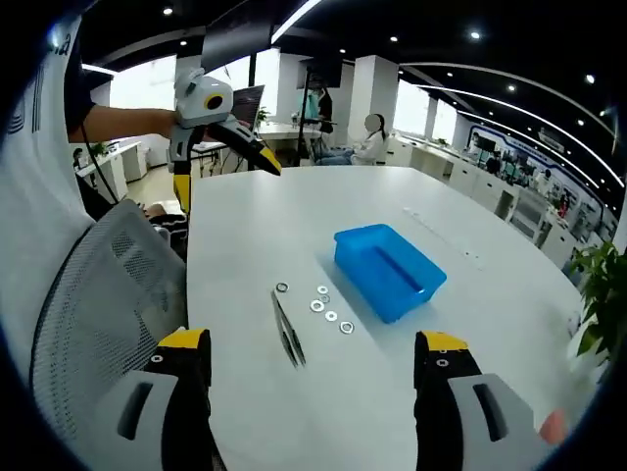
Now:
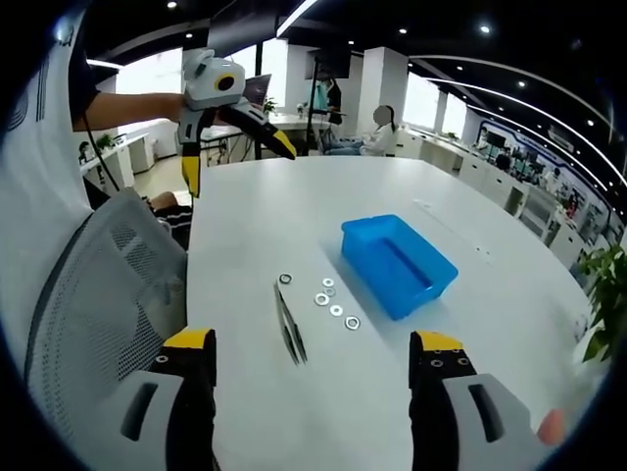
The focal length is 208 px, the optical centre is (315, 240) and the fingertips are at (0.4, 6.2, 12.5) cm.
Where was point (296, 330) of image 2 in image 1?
[294, 335]
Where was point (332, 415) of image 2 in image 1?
[331, 416]
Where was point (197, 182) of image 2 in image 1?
[188, 199]
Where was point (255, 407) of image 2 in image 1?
[256, 410]
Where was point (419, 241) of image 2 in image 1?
[409, 249]
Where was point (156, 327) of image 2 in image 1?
[154, 333]
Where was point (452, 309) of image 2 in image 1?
[441, 312]
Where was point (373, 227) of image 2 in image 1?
[365, 236]
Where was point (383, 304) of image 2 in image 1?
[376, 309]
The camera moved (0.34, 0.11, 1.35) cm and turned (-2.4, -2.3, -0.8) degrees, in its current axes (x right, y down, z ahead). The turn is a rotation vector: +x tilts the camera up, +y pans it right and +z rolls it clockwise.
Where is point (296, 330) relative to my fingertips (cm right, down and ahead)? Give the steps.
Same point in image 1: (294, 335)
Lens distortion: small
Without the rotation = (294, 335) rotated by (2.4, 2.3, 0.8) degrees = (301, 324)
Parallax in y = 324 - 330 = -6 px, too small to triangulate
Depth ~ 22.9 cm
Right of the camera ~ -2.3 cm
Down from the camera ~ 10.7 cm
Offset = (right, down, depth) - fingertips = (-2.3, 10.7, 22.9) - (0.4, 6.2, 12.5) = (-2.7, 4.5, 10.4) cm
Between the fingers? no
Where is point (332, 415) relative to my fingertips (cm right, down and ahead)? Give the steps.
Same point in image 1: (331, 416)
Lens distortion: large, but it has little effect on this depth
Without the rotation = (331, 416) rotated by (2.4, 2.3, 0.8) degrees = (336, 402)
Parallax in y = 402 - 415 = -13 px
Pixels from centre = 402 - 240 = 162 px
Depth = (focal length * move down - pixels from centre * move ahead) / parallax = (208 * 0.11 - 162 * 1.35) / (-13) = (22.88 - 218.7) / (-13) = -195.82 / (-13) = 15.1 cm
Right of the camera ~ 1.7 cm
Down from the camera ~ 17.4 cm
Offset = (right, down, depth) - fingertips = (1.7, 17.4, 15.1) - (0.4, 6.2, 12.5) = (1.3, 11.2, 2.6) cm
Between the fingers? no
